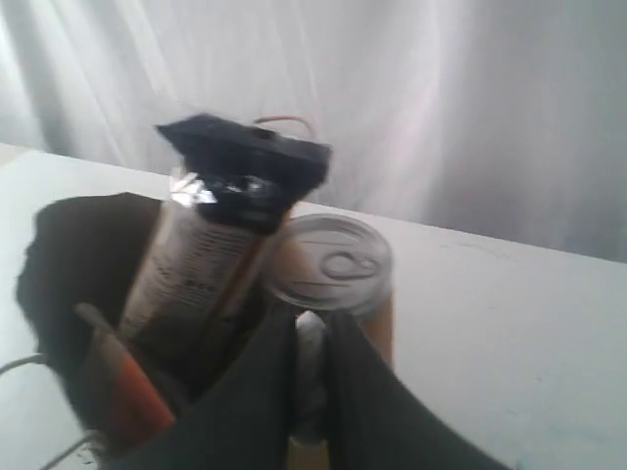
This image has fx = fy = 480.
please estimate depth for the spot at (245, 56)
Use centimeters. Use a full sentence. The depth at the spot at (245, 56) is 82.8 cm.
what depth is the spot at (565, 25) at
Use centimeters. Use a full sentence. The spot at (565, 25) has a depth from the camera of 56.4 cm.
Between the spot at (532, 362) and the spot at (420, 117), which is at greater depth? Use a full sentence. When the spot at (532, 362) and the spot at (420, 117) are compared by camera distance, the farther is the spot at (420, 117).
